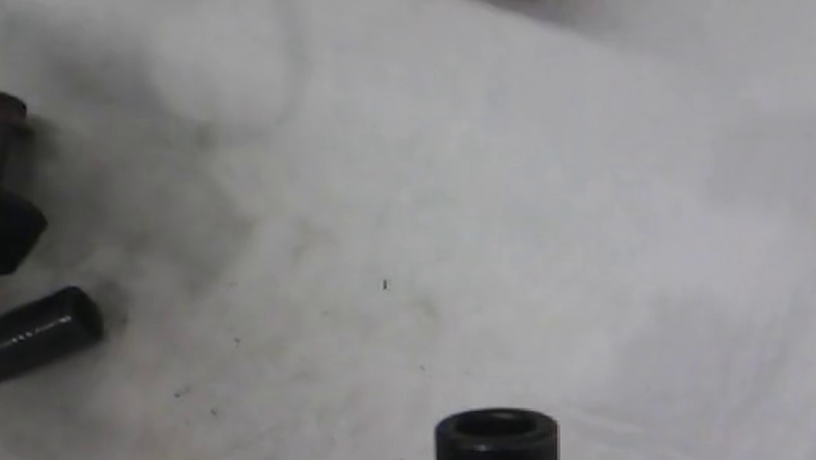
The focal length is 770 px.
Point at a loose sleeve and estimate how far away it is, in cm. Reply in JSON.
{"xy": [35, 334], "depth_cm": 18.9}
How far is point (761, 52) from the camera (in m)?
0.214
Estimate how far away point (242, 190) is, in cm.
21.1
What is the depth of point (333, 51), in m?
0.214
